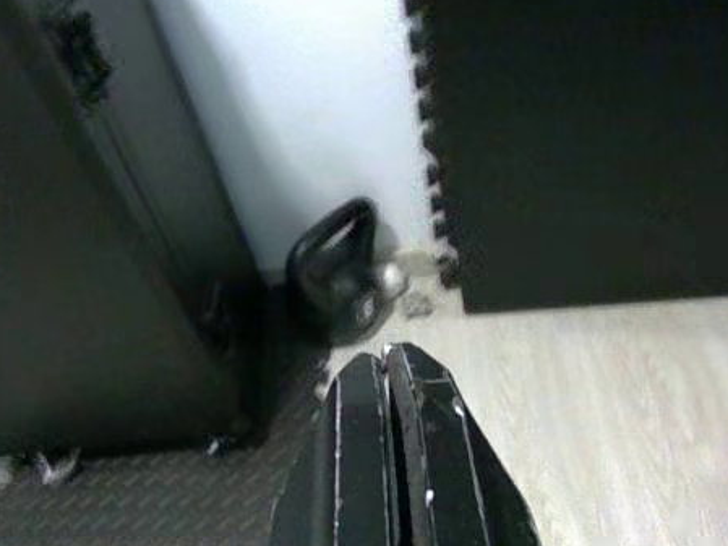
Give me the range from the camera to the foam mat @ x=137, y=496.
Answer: 993 mm
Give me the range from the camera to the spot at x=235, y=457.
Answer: 1010 mm
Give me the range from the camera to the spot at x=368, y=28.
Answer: 957 mm
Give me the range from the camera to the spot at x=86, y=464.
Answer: 1048 mm
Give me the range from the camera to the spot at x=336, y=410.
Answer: 92 mm
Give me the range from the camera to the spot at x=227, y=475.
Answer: 994 mm
